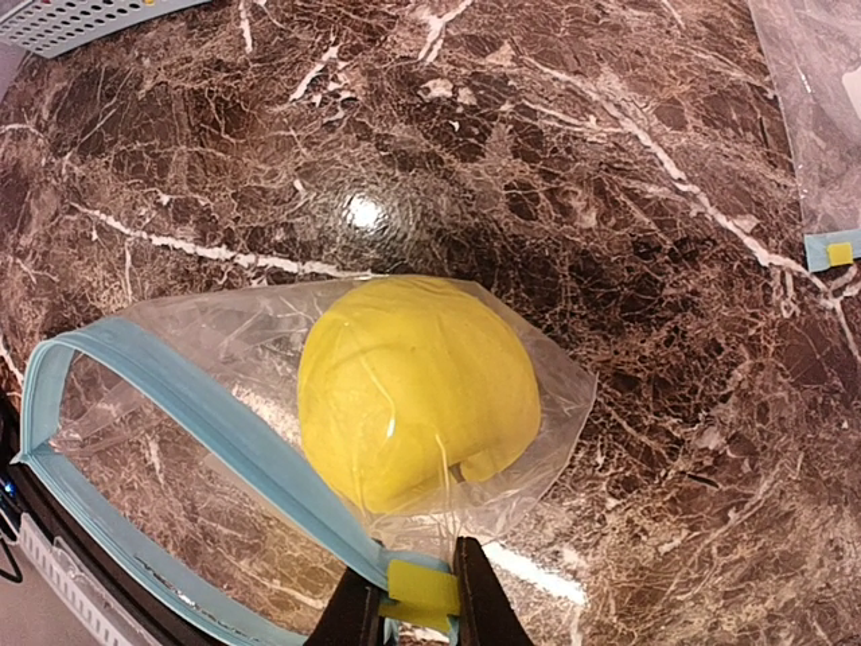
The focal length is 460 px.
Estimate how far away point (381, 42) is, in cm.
20.9
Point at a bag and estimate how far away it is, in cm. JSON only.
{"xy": [163, 434], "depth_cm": 23.3}
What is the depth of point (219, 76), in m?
0.23
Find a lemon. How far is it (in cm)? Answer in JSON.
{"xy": [420, 386], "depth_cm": 11.1}
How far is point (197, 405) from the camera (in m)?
0.08
